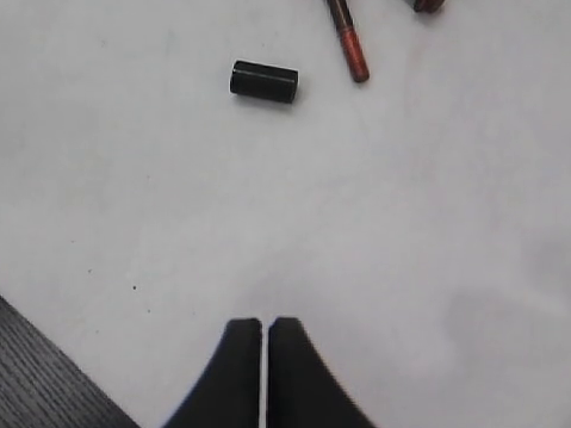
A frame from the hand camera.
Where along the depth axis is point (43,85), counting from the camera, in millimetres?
320
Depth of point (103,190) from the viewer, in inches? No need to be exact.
12
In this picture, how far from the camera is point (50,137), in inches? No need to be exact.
12
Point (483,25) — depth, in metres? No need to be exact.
0.32
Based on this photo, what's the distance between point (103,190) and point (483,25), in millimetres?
227
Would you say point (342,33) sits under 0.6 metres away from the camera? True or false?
True.
